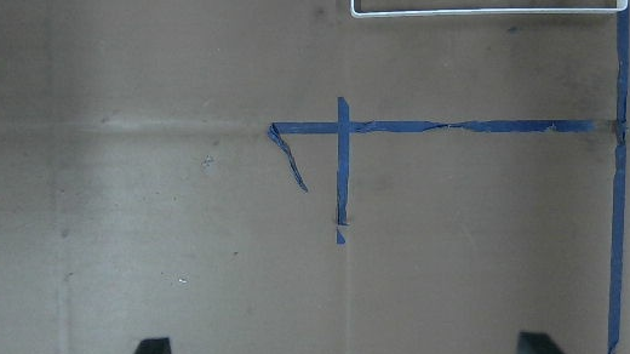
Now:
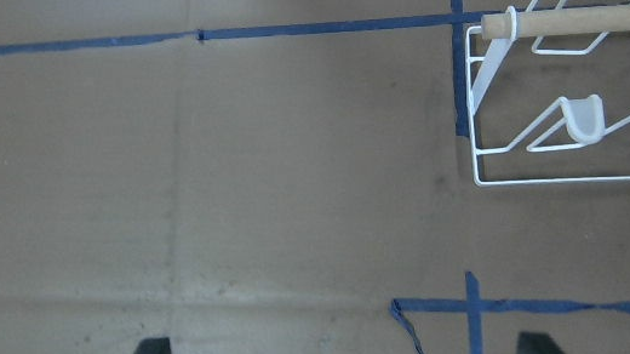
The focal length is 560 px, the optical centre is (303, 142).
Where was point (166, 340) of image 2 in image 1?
[51, 167]
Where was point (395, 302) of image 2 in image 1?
[273, 126]
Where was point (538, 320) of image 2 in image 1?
[399, 138]
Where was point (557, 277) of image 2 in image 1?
[418, 101]
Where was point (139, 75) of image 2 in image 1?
out of view
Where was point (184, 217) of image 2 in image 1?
[62, 47]
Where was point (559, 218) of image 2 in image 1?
[423, 48]
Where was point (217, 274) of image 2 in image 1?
[100, 103]
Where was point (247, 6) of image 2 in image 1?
out of view
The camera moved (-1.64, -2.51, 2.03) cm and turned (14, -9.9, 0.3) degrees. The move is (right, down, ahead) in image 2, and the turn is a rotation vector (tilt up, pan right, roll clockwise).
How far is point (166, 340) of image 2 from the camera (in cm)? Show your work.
Match in image 1: (51, 167)
Lens distortion: small
Corrected for the turn = (51, 167) rotated by (-14, 9.9, -0.3) degrees = (153, 304)
Parallax in y = 304 - 340 = -36 px
Pixels from centre = 304 - 142 = 162 px
Depth = (focal length × move down - pixels from centre × move ahead) / parallax = (560 × (-2.51) - 162 × 2.03) / (-36) = (-1405.6 - 328.86) / (-36) = -1734.46 / (-36) = 48.2 cm
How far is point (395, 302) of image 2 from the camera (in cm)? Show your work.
Match in image 1: (273, 126)
Lens distortion: small
Corrected for the turn = (273, 126) rotated by (-14, 9.9, -0.3) degrees = (371, 265)
Parallax in y = 265 - 302 = -37 px
Pixels from centre = 265 - 142 = 123 px
Depth = (focal length × move down - pixels from centre × move ahead) / parallax = (560 × (-2.51) - 123 × 2.03) / (-37) = (-1405.6 - 249.69) / (-37) = -1655.29 / (-37) = 44.7 cm
